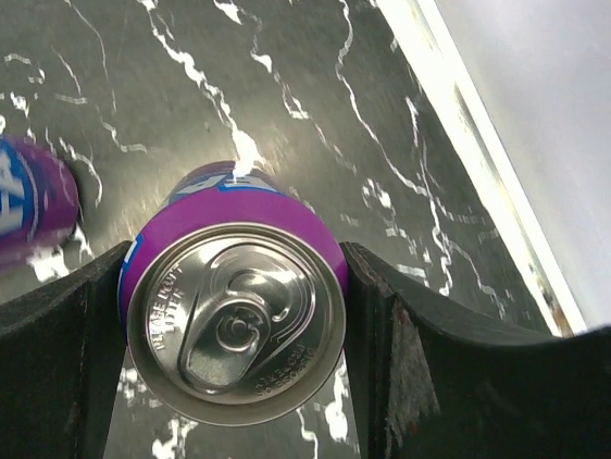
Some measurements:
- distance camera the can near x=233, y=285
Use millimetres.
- 106 millimetres or so.
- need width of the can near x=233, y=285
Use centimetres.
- I'd say 6.3 centimetres.
